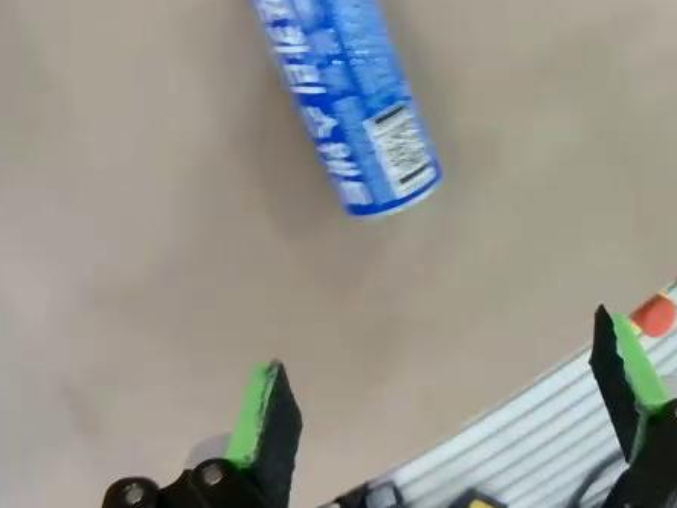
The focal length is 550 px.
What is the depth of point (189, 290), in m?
0.29
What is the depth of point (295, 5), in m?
0.23
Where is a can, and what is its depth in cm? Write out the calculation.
Location: (345, 73)
Endpoints: (293, 96), (398, 54)
Span in the image = √((398 - 293)² + (96 - 54)²) = 113 px
Actual span ≈ 5.2 cm
Distance = focal length × actual span / span in the image = 550 × 5.2 / 113 = 25.3 cm
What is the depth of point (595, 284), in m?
0.36
